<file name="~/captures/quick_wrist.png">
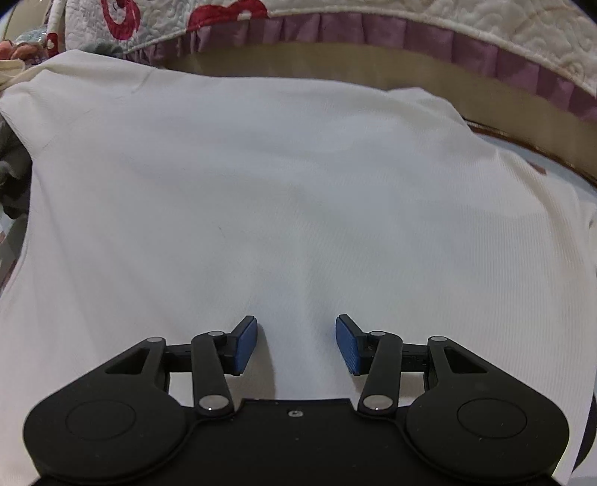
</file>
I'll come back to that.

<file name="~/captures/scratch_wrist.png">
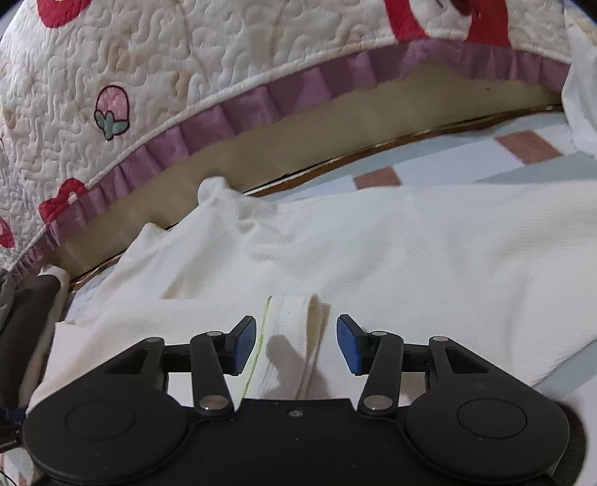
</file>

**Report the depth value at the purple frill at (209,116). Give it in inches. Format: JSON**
{"result_in": 11.0}

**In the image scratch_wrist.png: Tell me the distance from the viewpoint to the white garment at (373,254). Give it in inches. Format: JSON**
{"result_in": 7.0}

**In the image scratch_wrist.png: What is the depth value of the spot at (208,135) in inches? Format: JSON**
{"result_in": 11.7}

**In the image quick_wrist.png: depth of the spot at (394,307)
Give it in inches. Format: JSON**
{"result_in": 6.3}

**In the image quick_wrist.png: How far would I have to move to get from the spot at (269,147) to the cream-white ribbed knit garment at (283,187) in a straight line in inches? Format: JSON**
{"result_in": 2.2}

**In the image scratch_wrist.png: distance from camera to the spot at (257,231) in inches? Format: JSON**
{"result_in": 10.3}

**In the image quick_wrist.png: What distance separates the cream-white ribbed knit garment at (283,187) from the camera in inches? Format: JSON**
{"result_in": 8.4}

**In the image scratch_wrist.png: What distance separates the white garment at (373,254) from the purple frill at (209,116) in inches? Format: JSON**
{"result_in": 9.5}

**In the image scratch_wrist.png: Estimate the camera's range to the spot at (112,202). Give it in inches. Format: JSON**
{"result_in": 14.3}

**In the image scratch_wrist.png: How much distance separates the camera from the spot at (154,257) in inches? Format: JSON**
{"result_in": 12.3}

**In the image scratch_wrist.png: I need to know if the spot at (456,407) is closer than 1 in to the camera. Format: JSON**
{"result": false}

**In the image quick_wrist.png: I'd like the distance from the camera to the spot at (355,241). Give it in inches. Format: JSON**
{"result_in": 7.4}

